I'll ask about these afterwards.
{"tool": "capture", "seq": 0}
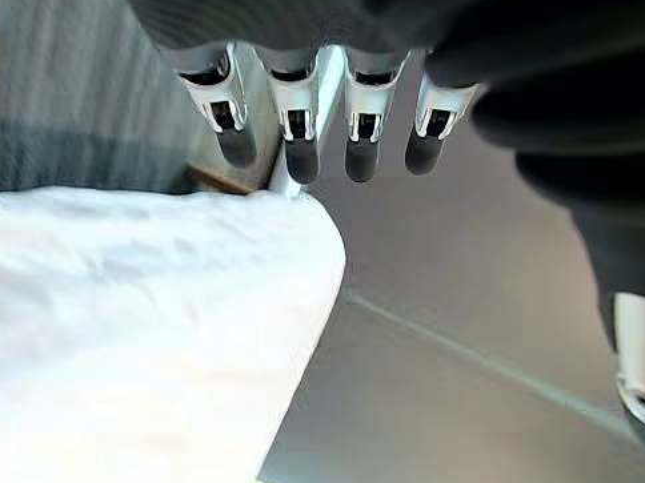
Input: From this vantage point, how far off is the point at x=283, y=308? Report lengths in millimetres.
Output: 629 mm
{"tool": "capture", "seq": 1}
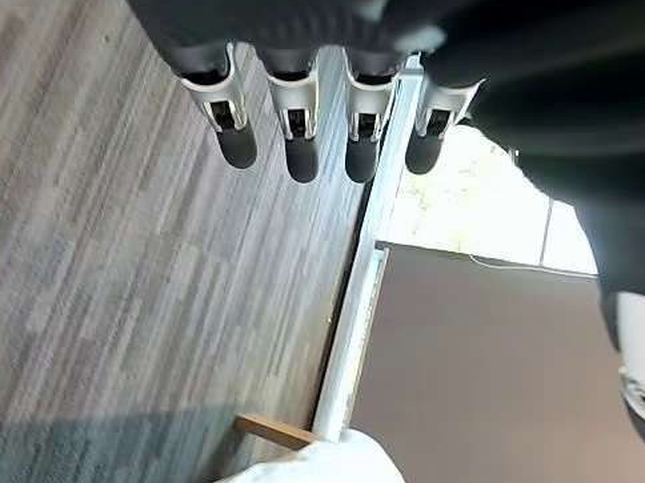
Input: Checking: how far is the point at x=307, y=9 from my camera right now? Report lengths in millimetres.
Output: 70 mm
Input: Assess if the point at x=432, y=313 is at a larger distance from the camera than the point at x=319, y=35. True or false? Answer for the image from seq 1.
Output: true
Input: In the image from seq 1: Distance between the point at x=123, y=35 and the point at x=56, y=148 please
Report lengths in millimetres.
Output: 236 mm
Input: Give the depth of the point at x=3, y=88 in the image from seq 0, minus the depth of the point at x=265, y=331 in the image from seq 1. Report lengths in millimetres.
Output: -560 mm
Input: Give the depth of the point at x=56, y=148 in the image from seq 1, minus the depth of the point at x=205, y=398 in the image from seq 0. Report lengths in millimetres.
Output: 259 mm
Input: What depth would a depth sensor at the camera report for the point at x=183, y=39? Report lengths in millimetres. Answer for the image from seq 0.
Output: 93 mm
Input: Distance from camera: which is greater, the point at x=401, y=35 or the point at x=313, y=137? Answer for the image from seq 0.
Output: the point at x=313, y=137
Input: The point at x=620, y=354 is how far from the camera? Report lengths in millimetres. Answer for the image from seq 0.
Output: 110 mm
